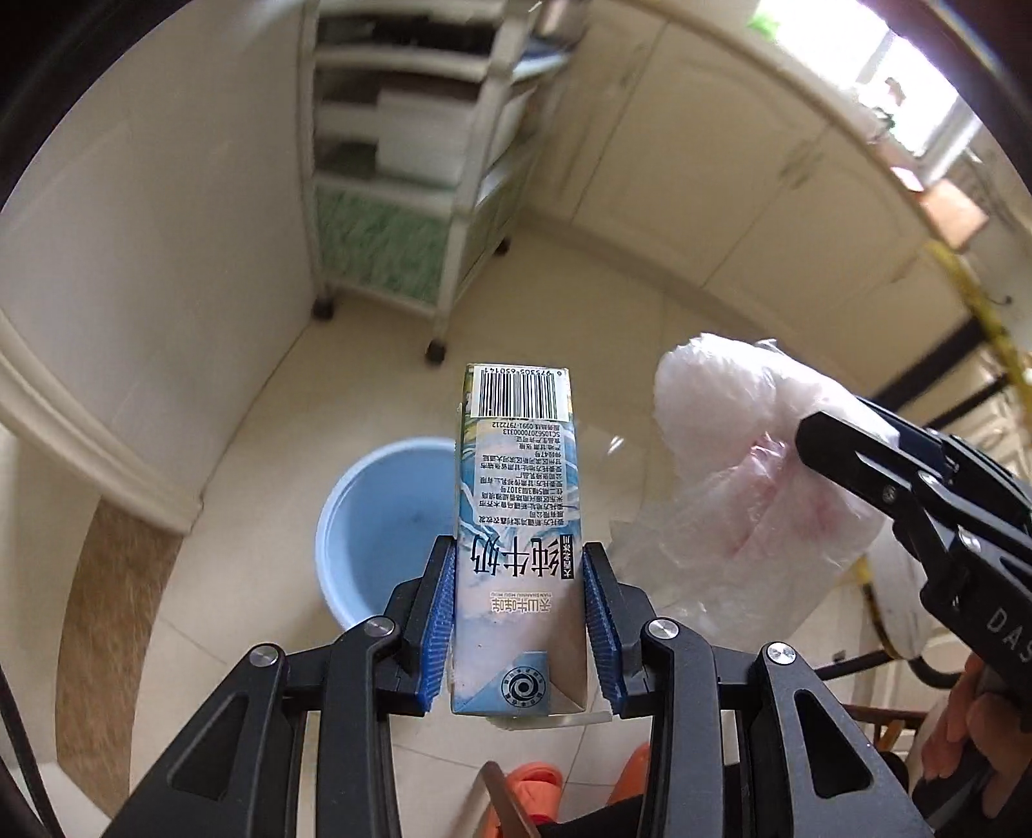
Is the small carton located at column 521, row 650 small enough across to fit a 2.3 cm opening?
no
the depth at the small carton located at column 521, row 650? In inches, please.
The camera is 4.2 in from the small carton located at column 521, row 650.
